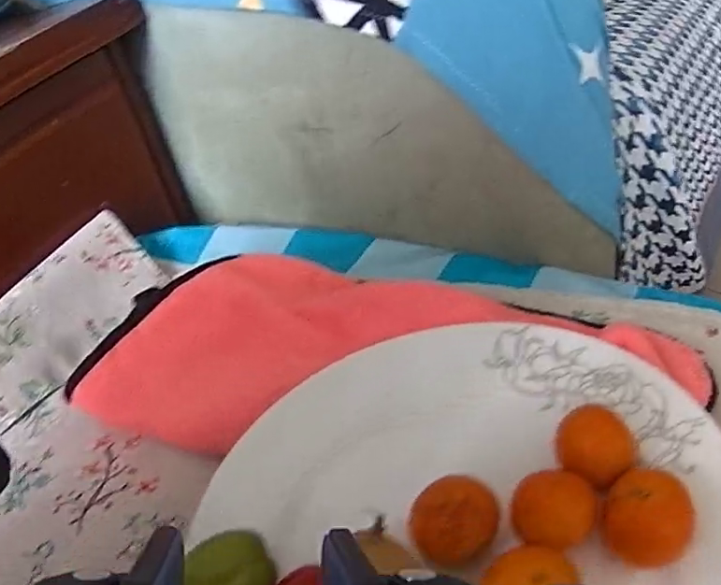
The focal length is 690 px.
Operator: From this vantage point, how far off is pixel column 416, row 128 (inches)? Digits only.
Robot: 15
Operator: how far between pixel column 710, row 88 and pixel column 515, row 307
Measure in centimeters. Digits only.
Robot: 47
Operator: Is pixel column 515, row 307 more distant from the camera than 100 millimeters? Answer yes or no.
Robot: yes
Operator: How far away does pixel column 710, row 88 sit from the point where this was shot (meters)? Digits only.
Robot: 0.63
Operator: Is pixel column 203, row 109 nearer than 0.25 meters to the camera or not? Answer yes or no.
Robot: no
